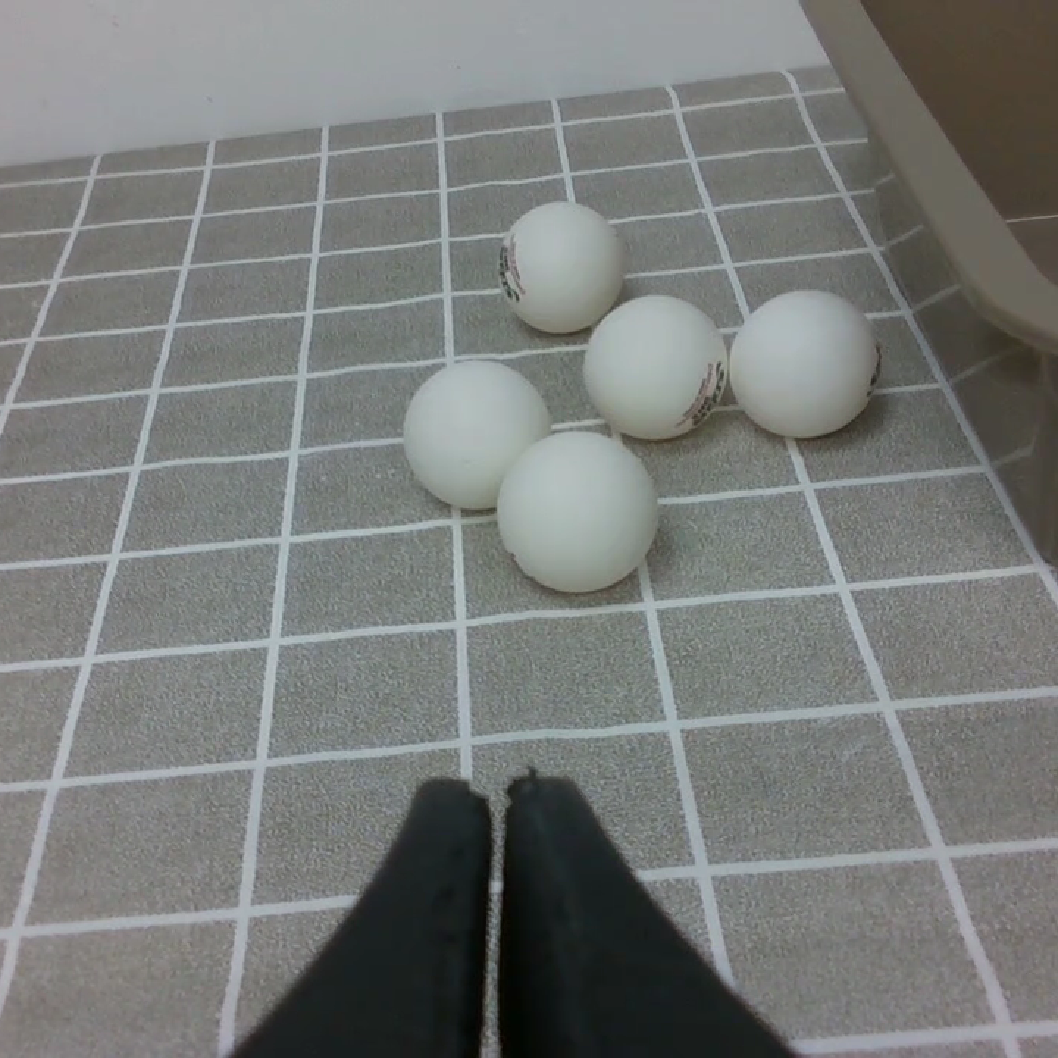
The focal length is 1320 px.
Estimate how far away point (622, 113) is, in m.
0.535
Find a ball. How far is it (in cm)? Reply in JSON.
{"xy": [654, 350], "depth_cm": 35.9}
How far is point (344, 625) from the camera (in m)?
0.331
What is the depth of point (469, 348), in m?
0.417
